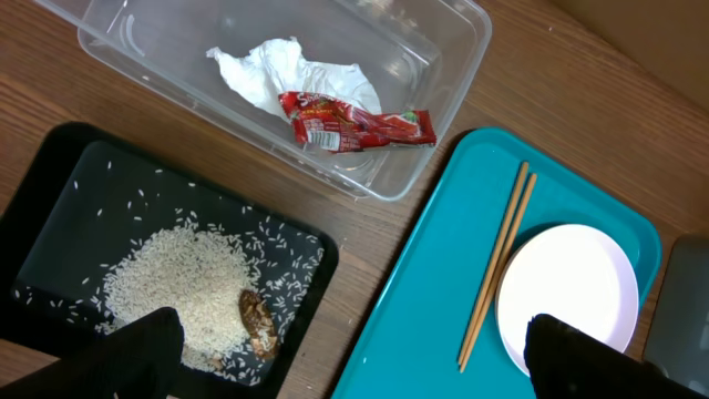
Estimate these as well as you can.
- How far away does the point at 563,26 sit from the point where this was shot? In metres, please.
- 0.432 m
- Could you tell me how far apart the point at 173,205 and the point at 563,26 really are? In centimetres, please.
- 48.7 cm
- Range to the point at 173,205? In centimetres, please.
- 34.6 cm
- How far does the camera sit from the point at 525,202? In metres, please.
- 0.416 m
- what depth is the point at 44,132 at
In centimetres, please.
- 32.7 cm
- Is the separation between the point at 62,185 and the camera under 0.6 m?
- yes
